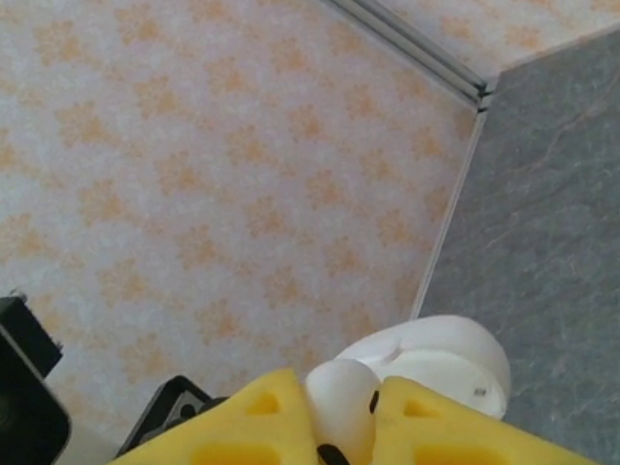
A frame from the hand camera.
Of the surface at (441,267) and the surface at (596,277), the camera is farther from the surface at (441,267).
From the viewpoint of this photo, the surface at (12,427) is 14.2 centimetres away.
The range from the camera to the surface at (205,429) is 7.7 centimetres.
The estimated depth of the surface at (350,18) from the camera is 83.0 centimetres.
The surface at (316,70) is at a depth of 81.6 centimetres.
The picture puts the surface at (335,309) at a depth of 82.2 centimetres.
